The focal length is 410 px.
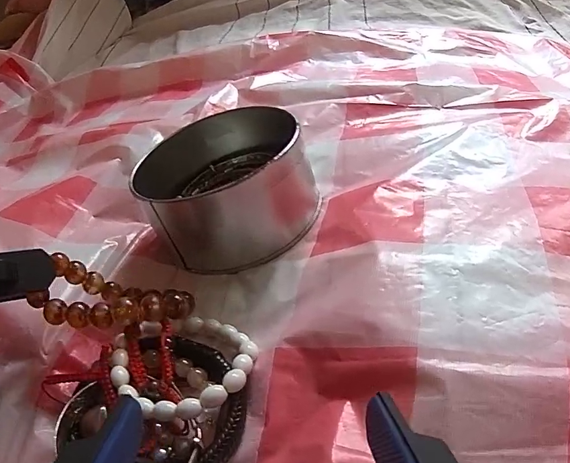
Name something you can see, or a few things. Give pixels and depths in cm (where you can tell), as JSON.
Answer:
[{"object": "crinkled red-and-white checked plastic sheet", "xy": [487, 266], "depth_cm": 15.8}, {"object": "white bead bracelet", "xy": [233, 376]}, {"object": "round metal tin", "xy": [246, 229], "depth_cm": 19.8}, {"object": "black braided bracelet", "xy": [234, 431]}, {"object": "amber bracelet", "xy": [119, 309]}]

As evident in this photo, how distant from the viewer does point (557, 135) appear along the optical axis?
0.740 ft

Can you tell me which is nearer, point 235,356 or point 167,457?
point 167,457

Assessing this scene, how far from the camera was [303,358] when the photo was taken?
15.3cm

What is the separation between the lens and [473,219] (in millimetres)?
183

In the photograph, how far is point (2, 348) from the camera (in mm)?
170

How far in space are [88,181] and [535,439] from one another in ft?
0.984

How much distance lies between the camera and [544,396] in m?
0.113

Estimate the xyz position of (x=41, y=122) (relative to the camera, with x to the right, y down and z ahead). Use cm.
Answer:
(-32.2, -16.0, 47.7)

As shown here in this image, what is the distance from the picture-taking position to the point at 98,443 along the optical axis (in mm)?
82

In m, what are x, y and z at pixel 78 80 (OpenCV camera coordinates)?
(-0.269, -0.215, 0.481)

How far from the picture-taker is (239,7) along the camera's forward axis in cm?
64.7

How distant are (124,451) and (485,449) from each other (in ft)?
0.360

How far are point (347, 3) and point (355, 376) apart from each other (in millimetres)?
605

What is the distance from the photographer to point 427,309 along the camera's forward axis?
0.149 meters

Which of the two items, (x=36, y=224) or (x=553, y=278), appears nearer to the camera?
(x=553, y=278)

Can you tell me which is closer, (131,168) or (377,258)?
(377,258)

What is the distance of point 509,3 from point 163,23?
1.960ft
